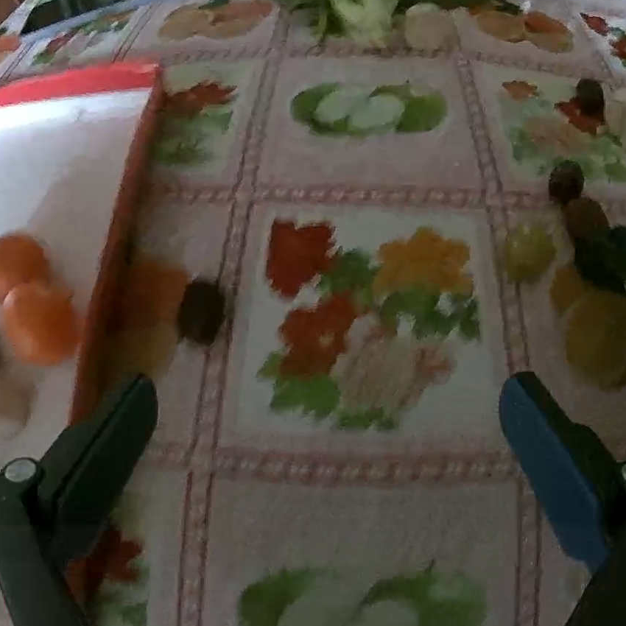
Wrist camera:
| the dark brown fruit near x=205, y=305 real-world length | 2.5 centimeters |
